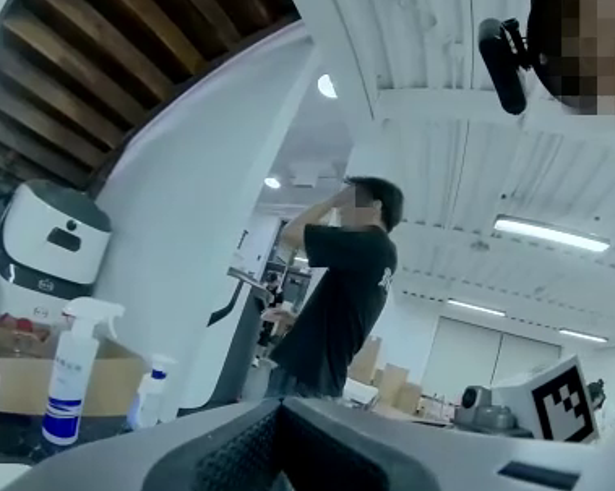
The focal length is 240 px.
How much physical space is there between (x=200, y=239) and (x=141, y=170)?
1.052m

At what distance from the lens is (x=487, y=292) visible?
4.123 meters

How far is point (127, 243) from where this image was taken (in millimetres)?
1166

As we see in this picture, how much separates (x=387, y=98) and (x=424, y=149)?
2.241ft

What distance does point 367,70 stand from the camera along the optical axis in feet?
4.609

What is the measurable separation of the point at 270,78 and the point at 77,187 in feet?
6.054

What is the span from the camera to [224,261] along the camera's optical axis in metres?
0.900

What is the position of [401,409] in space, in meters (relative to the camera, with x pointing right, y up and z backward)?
(2.372, -3.826, -4.972)

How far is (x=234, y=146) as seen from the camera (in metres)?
1.101

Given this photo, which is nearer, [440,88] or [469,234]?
[440,88]

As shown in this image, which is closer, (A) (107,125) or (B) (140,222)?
(B) (140,222)

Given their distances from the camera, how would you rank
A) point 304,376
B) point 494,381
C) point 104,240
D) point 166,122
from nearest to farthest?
point 304,376 → point 104,240 → point 166,122 → point 494,381

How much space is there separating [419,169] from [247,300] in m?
2.079

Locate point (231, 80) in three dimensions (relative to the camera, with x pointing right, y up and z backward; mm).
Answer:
(-488, 1160, -1505)

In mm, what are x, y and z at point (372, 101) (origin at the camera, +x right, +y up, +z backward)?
(456, 992, -1589)

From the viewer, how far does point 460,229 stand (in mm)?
2970

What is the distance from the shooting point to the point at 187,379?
0.761 m

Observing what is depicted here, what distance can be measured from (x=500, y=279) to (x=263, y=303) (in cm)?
419.4

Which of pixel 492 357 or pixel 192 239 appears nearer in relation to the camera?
pixel 192 239

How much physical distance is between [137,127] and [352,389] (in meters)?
2.863

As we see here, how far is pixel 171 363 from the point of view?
15.70 inches

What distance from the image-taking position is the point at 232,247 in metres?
0.929

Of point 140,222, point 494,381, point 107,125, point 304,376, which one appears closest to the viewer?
point 304,376
